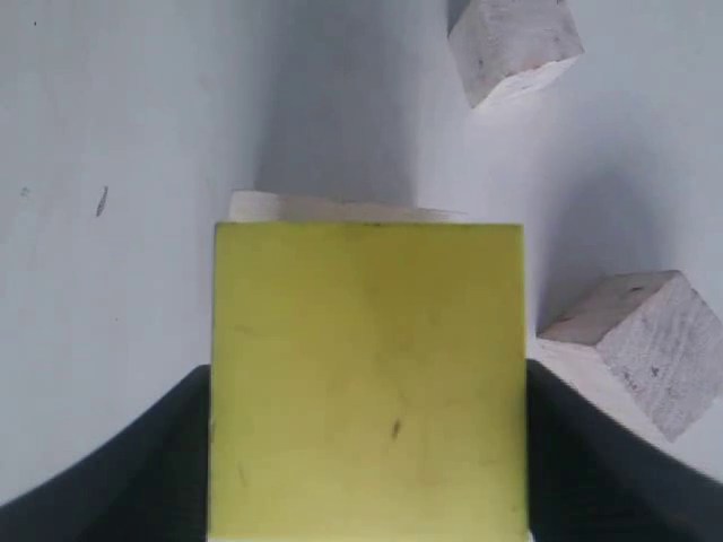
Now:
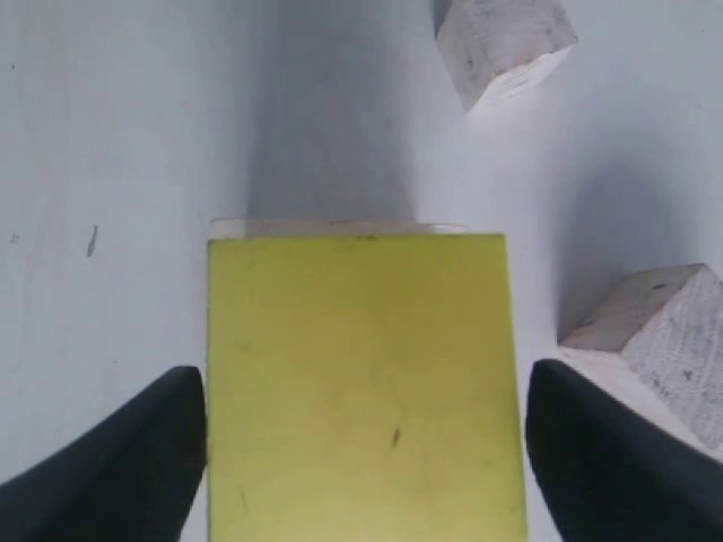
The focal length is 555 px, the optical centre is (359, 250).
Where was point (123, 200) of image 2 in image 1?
[135, 164]
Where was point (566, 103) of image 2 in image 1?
[565, 109]
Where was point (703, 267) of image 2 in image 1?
[678, 273]
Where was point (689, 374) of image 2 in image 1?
[656, 370]
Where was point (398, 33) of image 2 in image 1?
[412, 27]
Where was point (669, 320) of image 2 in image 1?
[643, 319]
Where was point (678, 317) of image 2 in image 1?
[651, 318]
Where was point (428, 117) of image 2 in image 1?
[434, 111]
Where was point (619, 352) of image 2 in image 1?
[594, 346]
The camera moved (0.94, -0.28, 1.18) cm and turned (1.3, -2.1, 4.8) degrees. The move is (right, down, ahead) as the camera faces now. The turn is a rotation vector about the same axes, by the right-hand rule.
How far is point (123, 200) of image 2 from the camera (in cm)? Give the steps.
In image 1: (135, 164)
Lens distortion: small
With the camera's turn undone = (135, 164) rotated by (-1.3, 2.1, -4.8) degrees = (153, 196)
Shift in x = 153 − 123 = 30 px
Pixels from centre = 153 − 359 = -206 px
Depth = (focal length × move right − pixels from centre × move ahead) ÷ shift = (555 × 0.94 − (-206) × 1.18) ÷ 30 = (521.7 − (-243.08)) ÷ 30 = 764.78 ÷ 30 = 25.5 cm
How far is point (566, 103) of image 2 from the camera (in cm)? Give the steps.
In image 1: (565, 109)
Lens distortion: small
With the camera's turn undone = (565, 109) rotated by (-1.3, 2.1, -4.8) degrees = (575, 103)
Shift in x = 575 − 566 = 9 px, too small to triangulate
Depth by eye ≈ 27.5 cm
